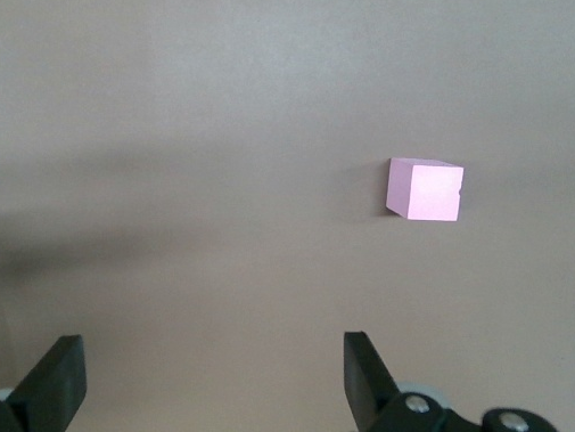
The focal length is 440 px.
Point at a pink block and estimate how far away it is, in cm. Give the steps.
Pixel: (422, 193)
Edge pixels: (389, 186), (459, 193)
Apparent span = √((459 - 389)² + (193 - 186)²) = 70 px
Actual span ≈ 7.7 cm
Distance = focal length × actual span / apparent span = 440 × 7.7 / 70 = 48.4 cm
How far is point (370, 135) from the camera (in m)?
0.526
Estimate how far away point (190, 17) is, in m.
0.477
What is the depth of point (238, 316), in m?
0.552
